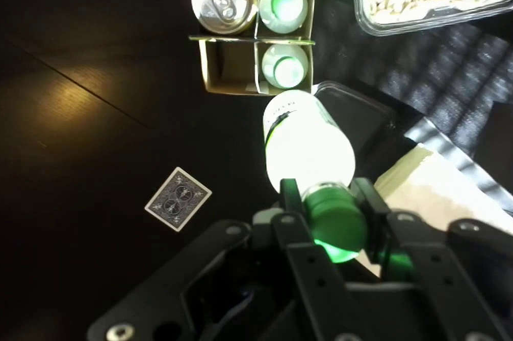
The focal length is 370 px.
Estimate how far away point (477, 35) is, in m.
0.47
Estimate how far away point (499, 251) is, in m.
0.11
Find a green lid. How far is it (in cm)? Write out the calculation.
Location: (288, 3)
Opposite edges: (271, 3), (304, 3)
Span in the image = 304 - 271 = 33 px
Real span ≈ 2.7 cm
Depth = focal length * real span / span in the image = 370 * 2.7 / 33 = 30.3 cm
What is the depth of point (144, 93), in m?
0.51
